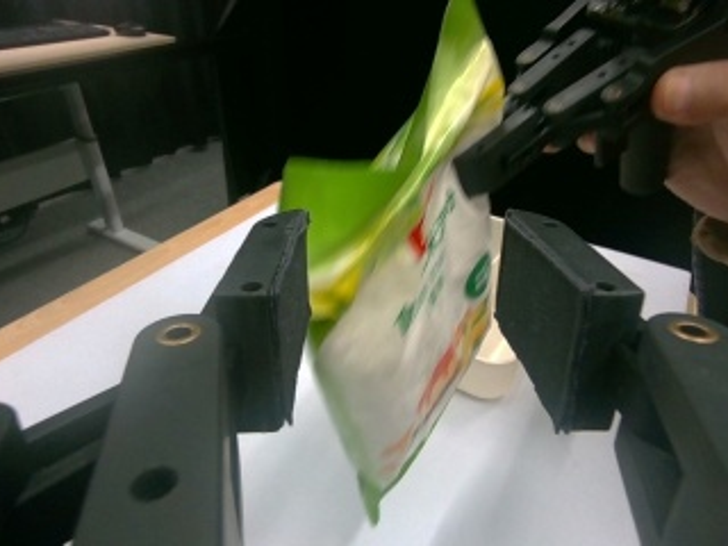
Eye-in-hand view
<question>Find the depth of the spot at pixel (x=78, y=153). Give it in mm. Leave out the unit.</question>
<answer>1744</answer>
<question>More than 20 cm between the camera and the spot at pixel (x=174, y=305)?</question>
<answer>Yes</answer>
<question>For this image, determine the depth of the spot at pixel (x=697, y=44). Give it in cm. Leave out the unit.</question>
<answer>18.9</answer>
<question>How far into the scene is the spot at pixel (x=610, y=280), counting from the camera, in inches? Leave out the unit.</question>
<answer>3.2</answer>
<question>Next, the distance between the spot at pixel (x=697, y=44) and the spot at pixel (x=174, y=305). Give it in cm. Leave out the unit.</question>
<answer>46.3</answer>
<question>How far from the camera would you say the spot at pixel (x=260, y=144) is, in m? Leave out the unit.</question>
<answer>1.546</answer>
